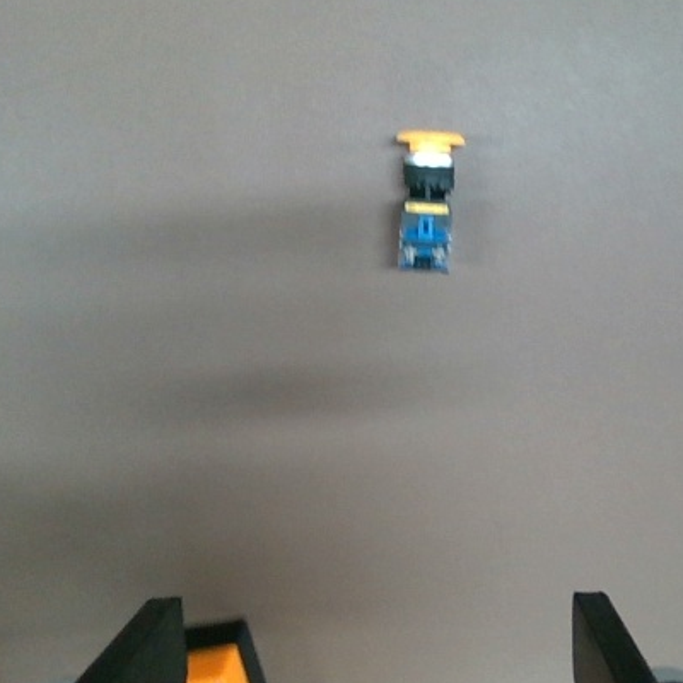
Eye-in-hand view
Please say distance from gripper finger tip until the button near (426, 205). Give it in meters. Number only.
0.253
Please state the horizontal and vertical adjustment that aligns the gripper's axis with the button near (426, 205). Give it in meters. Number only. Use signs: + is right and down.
(0.015, -0.124)
